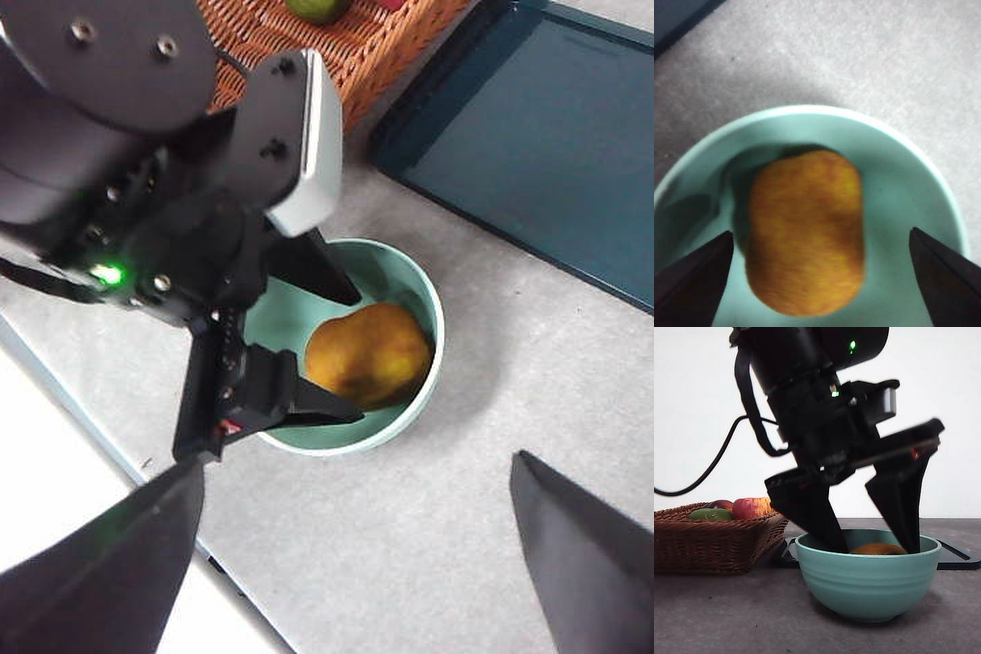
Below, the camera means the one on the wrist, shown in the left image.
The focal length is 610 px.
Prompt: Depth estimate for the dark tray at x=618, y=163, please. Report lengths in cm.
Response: About 35.5 cm from the camera.

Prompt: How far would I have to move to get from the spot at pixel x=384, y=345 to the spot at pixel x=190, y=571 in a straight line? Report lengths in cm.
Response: Straight line: 17.3 cm.

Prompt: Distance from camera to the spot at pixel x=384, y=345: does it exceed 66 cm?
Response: No

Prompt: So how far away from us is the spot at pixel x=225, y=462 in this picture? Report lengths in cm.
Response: 37.2 cm or so.

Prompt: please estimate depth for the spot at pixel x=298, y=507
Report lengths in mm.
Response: Roughly 347 mm from the viewpoint.

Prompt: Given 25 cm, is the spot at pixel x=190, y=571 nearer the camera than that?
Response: No

